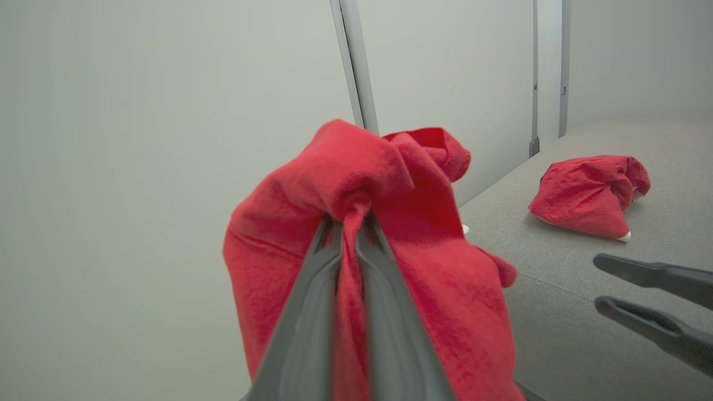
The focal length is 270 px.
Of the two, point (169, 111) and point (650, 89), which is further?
point (650, 89)

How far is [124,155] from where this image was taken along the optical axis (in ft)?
1.39

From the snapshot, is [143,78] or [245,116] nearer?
[143,78]

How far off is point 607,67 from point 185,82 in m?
1.52

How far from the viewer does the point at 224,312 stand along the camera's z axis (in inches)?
22.12

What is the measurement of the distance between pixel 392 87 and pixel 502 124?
2.299 ft

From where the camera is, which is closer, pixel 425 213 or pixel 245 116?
pixel 425 213

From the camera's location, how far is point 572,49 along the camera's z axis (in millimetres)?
1180

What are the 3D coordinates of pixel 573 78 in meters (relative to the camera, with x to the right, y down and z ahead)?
(1.004, -0.517, 1.218)

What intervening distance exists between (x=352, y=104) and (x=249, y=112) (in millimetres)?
256

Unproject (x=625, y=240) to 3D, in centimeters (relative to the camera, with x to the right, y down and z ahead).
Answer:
(40.7, 7.4, 39.3)

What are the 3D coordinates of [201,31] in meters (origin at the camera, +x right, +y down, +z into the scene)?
(-0.264, -0.276, 0.462)

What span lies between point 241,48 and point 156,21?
0.443 ft

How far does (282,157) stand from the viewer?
58.9 centimetres

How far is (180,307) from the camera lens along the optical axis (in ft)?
1.67

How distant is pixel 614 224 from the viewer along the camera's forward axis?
0.39 meters

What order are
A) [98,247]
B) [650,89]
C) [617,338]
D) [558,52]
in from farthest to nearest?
[558,52]
[650,89]
[98,247]
[617,338]

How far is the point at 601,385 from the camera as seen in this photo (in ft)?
1.14

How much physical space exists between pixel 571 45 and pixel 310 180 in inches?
62.80

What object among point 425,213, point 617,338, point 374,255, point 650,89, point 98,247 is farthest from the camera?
point 650,89

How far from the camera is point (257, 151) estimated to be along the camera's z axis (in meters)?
0.56

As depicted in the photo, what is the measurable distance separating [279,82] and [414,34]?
0.46 metres

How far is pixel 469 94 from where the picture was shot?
1004 mm
